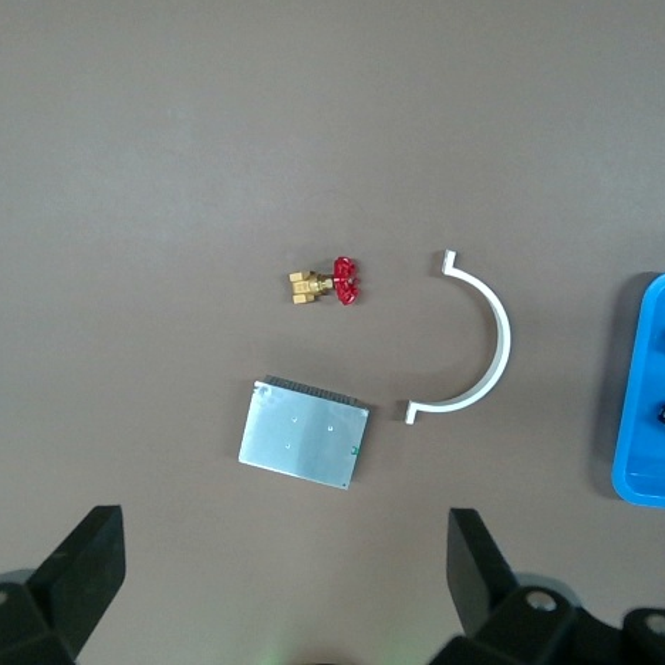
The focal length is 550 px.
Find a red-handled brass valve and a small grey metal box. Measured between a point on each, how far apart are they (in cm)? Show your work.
Red-handled brass valve: at (310, 284), depth ≈ 60.2 cm
Small grey metal box: at (304, 431), depth ≈ 61.7 cm
Offset across the image ≈ 16.3 cm
Depth offset = 61.7 - 60.2 = 1.5 cm
Total distance = √(offset across the image² + depth offset²) = √(16.3² + 1.5²) = 16.4 cm
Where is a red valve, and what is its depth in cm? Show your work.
Pixel: (345, 267)
Edges: (345, 257), (345, 304)
Span in the image = 304 - 257 = 47 px
Actual span ≈ 5.0 cm
Depth = focal length · actual span / span in the image = 550 · 5.0 / 47 = 58.5 cm
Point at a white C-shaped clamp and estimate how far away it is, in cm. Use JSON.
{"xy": [472, 395], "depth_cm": 60.8}
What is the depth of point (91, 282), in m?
0.646
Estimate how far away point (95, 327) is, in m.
0.655
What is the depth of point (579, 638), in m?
0.099
